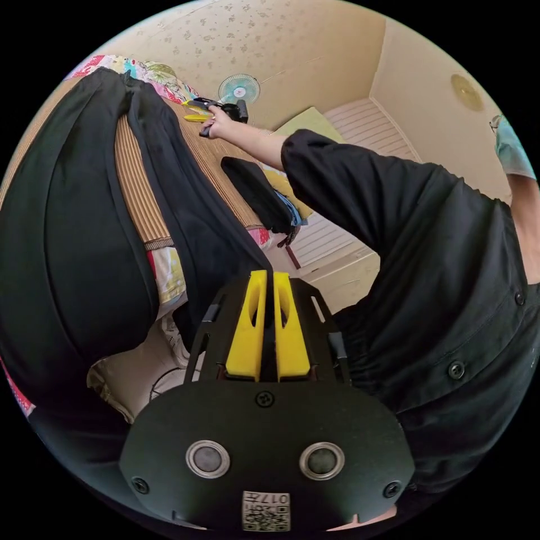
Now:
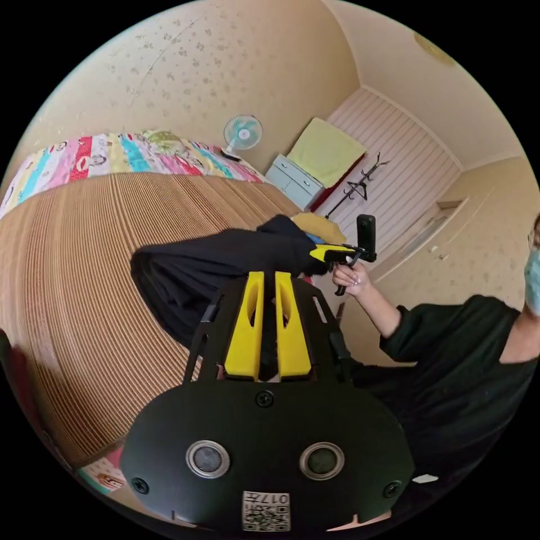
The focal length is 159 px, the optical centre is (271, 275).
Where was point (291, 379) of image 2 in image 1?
on the gripper
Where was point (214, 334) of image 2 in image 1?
on the gripper
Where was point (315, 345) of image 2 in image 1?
on the gripper
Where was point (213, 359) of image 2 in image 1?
on the gripper
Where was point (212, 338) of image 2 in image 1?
on the gripper
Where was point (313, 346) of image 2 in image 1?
on the gripper
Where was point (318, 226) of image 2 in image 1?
[285, 185]
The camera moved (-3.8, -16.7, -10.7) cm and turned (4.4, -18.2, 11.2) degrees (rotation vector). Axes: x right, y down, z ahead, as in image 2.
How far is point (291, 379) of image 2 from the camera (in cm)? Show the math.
Same point in image 1: it moves with the camera, so can't triangulate
Depth ≈ 5.9 cm
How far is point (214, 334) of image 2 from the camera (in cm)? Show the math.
Same point in image 1: it moves with the camera, so can't triangulate
Depth ≈ 7.3 cm
